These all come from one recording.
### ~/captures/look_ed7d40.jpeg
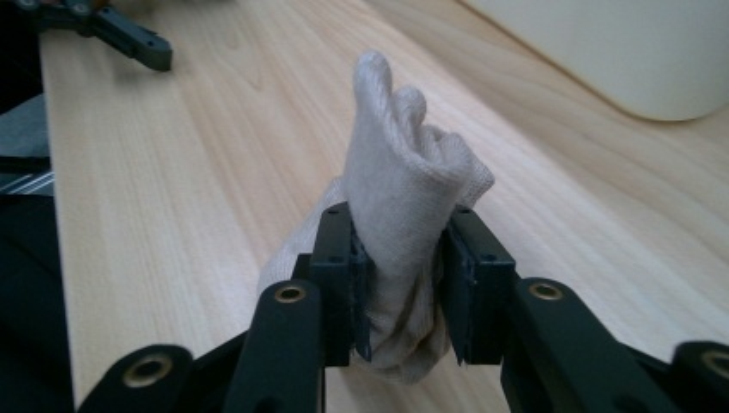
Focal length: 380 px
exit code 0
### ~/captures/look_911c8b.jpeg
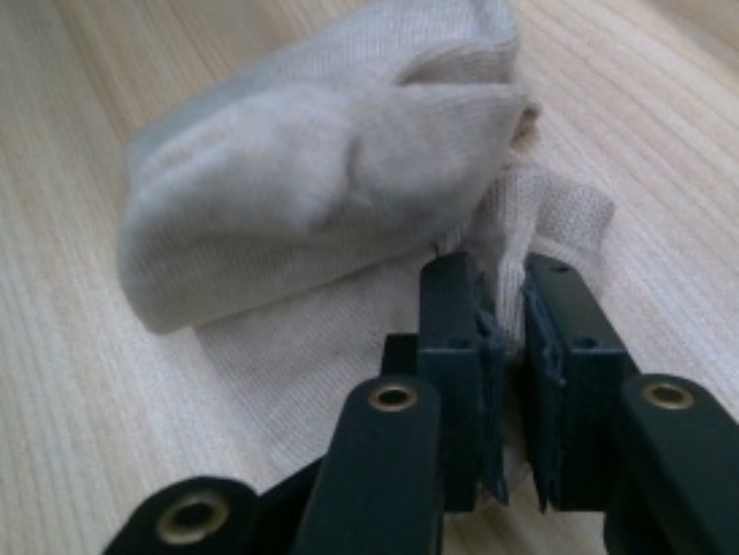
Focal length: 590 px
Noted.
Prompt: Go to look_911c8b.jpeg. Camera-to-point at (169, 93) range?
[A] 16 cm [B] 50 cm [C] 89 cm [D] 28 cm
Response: A

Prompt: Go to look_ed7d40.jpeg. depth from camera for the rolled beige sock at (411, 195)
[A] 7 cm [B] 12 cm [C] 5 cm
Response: A

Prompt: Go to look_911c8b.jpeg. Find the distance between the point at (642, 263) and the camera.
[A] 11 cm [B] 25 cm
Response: A

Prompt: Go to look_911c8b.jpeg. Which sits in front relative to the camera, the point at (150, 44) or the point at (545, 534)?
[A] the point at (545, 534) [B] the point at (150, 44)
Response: A

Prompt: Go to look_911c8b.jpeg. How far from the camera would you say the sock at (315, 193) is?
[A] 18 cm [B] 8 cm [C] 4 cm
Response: B

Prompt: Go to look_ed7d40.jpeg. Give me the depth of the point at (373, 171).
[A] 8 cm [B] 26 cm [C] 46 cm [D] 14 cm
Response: A

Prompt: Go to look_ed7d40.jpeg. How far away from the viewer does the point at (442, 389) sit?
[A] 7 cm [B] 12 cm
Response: B

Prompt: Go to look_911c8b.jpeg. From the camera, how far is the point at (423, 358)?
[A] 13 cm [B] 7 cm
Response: B

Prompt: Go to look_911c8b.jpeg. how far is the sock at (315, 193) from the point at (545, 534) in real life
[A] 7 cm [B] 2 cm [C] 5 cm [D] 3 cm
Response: A

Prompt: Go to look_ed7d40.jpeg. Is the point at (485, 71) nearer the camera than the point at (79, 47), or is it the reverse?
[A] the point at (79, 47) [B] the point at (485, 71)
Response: B

